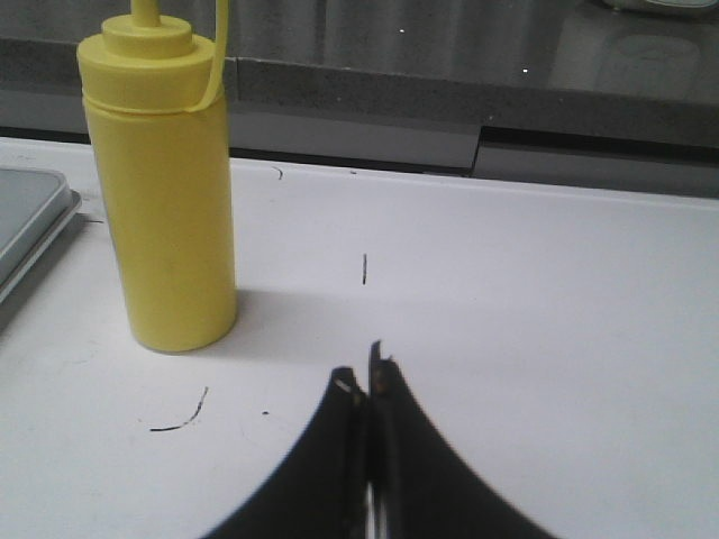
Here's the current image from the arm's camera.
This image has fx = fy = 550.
Operator: does the gripper need to shift right to line up with the bottle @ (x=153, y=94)
Robot: no
Operator: How far is it, along the gripper's heading, from the fingertips to the bottle?
Robot: 0.142 m
Operator: Point the gripper at the bottle: going by the camera picture, up or down?
Robot: up
